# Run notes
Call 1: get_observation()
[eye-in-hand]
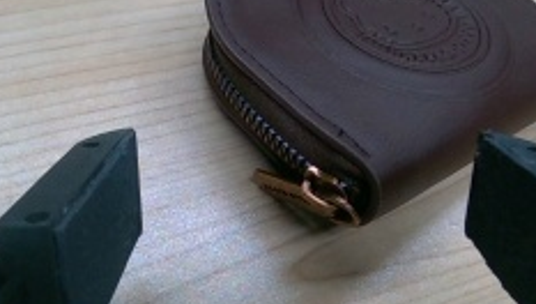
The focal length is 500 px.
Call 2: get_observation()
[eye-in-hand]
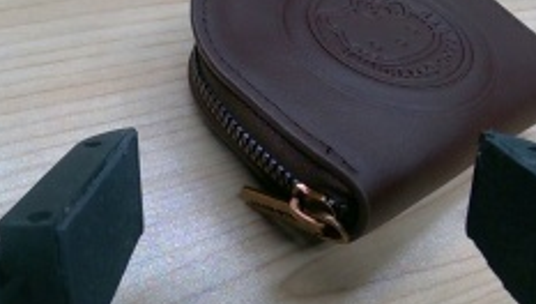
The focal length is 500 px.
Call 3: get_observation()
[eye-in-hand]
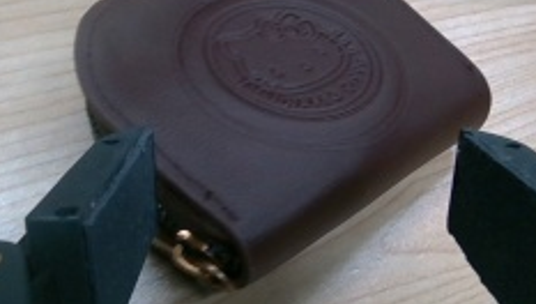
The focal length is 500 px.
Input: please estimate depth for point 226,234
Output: About 10.2 centimeters
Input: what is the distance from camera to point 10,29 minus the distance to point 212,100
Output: About 4.1 centimeters
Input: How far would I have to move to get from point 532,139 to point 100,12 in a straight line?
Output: About 14.9 centimeters
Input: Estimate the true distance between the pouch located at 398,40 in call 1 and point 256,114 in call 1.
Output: About 4.5 centimeters
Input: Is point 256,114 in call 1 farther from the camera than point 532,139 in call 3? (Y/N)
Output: N
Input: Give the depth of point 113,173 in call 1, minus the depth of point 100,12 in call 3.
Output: -4.8 centimeters
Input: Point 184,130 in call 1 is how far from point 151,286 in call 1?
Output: About 4.6 centimeters
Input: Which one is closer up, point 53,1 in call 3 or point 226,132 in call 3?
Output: Point 226,132 in call 3
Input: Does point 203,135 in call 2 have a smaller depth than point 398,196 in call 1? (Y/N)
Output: N
